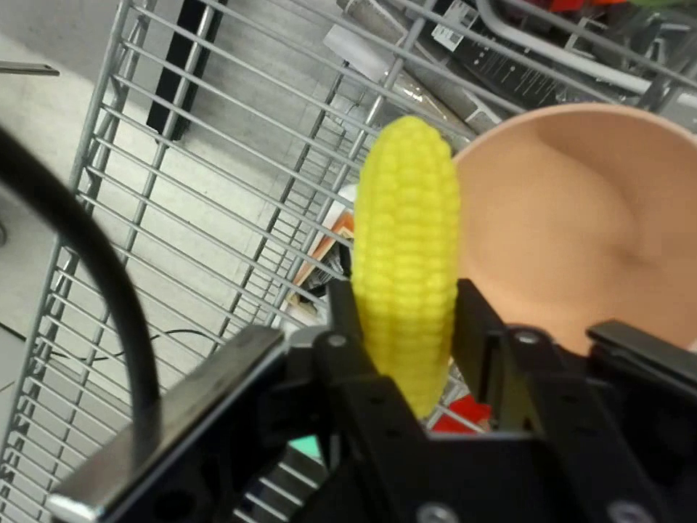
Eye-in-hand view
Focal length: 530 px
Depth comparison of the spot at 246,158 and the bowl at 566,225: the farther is the spot at 246,158.
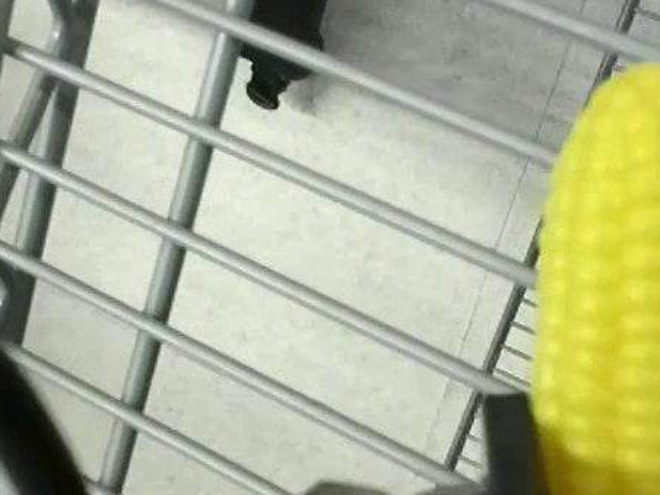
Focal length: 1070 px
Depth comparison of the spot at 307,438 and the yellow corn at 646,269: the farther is the spot at 307,438.
